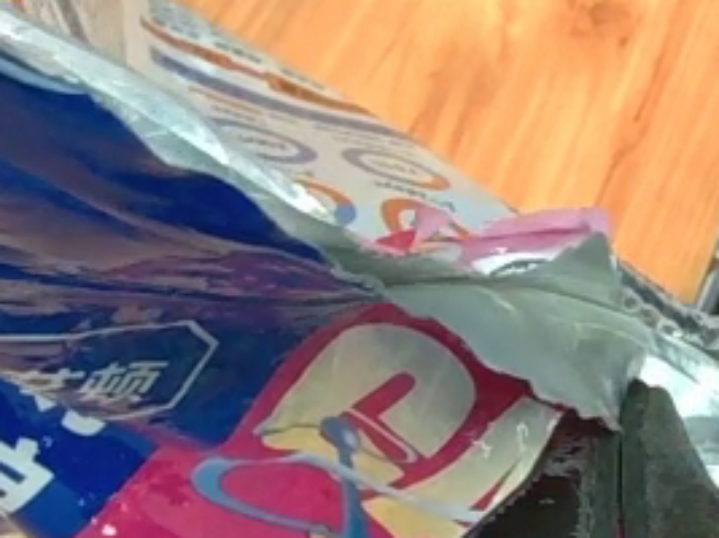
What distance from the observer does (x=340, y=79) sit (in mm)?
439

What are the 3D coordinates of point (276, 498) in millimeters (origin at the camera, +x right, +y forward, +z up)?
(-11, 178, -34)

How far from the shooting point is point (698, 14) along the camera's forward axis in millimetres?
539

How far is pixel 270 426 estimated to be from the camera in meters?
0.168

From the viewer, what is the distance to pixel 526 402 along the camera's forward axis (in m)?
0.151

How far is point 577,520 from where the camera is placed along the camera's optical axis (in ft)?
0.313

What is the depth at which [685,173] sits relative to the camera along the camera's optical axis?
529 millimetres

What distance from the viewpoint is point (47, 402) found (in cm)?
17.5

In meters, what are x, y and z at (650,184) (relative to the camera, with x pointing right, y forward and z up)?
(0.131, 0.516, 0.039)

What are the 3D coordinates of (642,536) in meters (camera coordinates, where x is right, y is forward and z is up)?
(0.023, 0.092, -0.022)

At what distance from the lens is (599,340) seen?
0.467ft

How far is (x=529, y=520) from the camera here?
9.7cm
